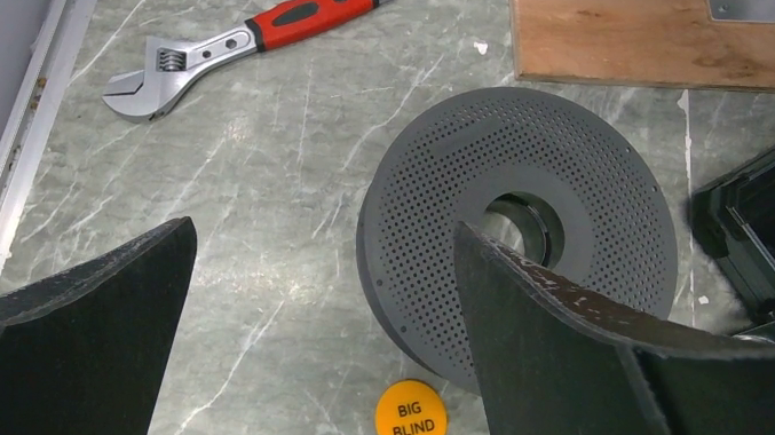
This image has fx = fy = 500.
Tell me the sideways distance I'd have to cover to line up with the yellow disc. In millimetres, please.
Answer: Roughly 54 mm to the right for the yellow disc.
How far should the end effector advance along its axis to be level with the red-handled wrench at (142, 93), in millimetres?
Answer: Looks like 204 mm.
For alignment with the red-handled wrench, what lateral step should the arm take, in millimetres?
Answer: Best guess: 149 mm to the left.
